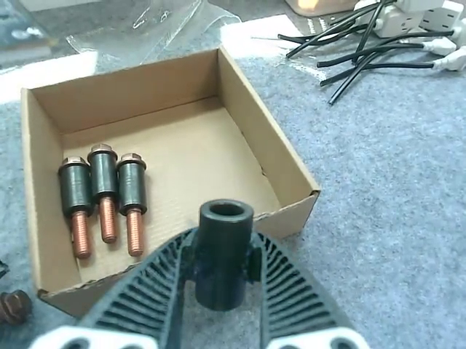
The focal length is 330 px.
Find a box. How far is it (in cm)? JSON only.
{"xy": [175, 160], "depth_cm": 25.9}
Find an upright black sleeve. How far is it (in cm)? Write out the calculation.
Location: (224, 251)
Opposite edges: (194, 251), (247, 258)
Apparent size = √((247 − 194)² + (258 − 251)²) = 53 px
True size ≈ 1.9 cm
Depth = focal length × true size / apparent size = 330 × 1.9 / 53 = 11.8 cm
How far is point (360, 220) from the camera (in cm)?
23.6
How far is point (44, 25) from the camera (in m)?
0.364
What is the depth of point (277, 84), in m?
0.322
